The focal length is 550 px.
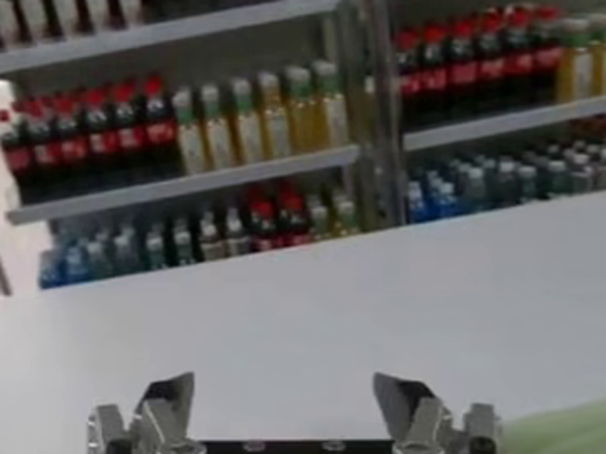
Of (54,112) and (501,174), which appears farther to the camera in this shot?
(501,174)

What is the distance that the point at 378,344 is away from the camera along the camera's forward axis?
1.314 ft

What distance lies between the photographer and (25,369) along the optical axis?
1.388 feet

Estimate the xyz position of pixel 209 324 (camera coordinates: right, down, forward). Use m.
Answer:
(-0.081, 0.083, 0.460)

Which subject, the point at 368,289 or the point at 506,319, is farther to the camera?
the point at 368,289

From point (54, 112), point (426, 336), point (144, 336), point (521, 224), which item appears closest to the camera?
point (426, 336)

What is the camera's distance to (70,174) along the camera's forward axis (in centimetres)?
133.0

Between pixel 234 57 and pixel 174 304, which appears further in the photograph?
pixel 234 57

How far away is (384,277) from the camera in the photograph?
503mm

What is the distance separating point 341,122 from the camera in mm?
1385

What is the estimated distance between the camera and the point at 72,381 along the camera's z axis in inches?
15.74

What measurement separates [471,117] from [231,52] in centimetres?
68.6

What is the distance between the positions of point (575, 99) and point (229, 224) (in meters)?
0.924

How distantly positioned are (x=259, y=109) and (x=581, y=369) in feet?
3.727

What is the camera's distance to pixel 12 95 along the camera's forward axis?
154.1 centimetres

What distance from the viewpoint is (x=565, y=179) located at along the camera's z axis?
1.498 meters

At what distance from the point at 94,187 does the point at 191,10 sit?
48.4 centimetres

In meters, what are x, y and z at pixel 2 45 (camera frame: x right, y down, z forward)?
(-0.712, -0.428, 1.254)

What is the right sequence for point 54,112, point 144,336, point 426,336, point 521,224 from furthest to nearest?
point 54,112
point 521,224
point 144,336
point 426,336

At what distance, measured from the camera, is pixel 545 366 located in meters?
0.357

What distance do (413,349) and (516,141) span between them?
58.29 inches

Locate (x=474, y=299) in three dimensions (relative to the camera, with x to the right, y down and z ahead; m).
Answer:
(0.134, 0.058, 0.448)

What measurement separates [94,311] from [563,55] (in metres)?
1.353
